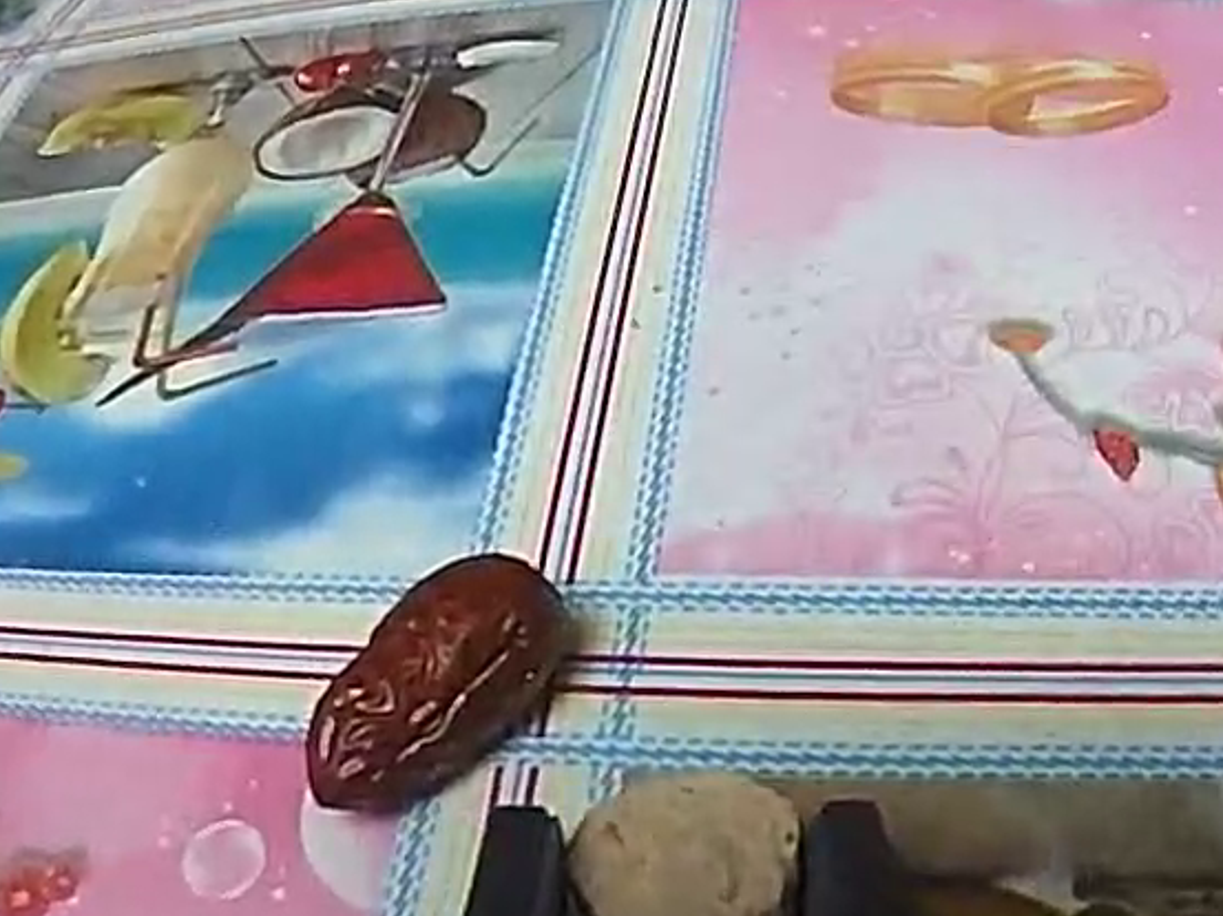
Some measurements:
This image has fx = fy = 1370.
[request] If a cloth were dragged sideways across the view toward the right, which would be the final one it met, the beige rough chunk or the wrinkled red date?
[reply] The beige rough chunk
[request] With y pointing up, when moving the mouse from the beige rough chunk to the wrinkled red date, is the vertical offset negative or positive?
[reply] Positive
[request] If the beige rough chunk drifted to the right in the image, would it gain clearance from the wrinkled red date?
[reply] Yes
